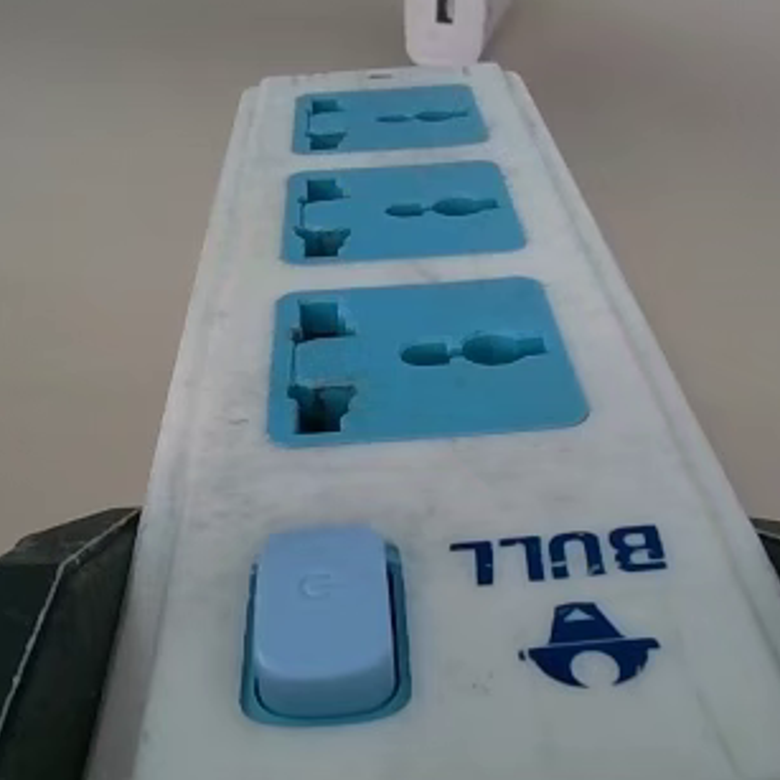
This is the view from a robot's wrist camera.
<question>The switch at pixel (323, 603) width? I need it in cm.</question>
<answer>1.0 cm.</answer>
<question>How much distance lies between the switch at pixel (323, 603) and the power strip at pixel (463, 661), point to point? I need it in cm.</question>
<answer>1.1 cm.</answer>
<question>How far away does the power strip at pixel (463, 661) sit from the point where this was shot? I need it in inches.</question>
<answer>2.9 in.</answer>
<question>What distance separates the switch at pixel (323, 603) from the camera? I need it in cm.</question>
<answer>7.4 cm.</answer>
